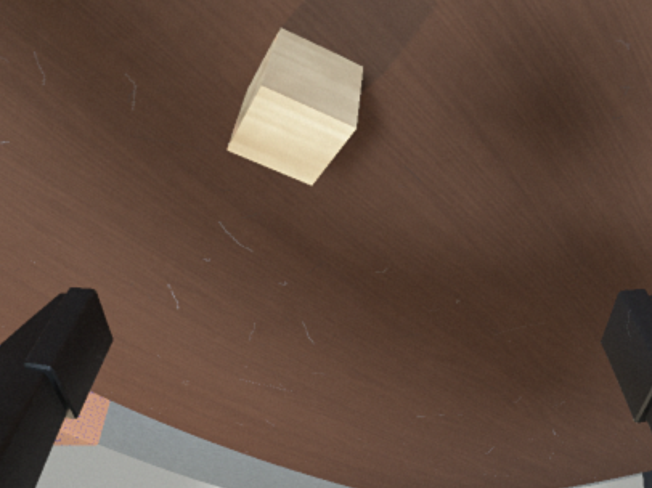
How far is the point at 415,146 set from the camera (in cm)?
18.1

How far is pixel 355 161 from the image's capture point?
190 millimetres

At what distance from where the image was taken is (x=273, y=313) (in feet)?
0.96

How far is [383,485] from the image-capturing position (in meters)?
0.68

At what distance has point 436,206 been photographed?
0.20 meters

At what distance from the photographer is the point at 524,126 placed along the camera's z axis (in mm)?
167

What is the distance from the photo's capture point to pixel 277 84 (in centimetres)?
13.5

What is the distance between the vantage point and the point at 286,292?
0.27m
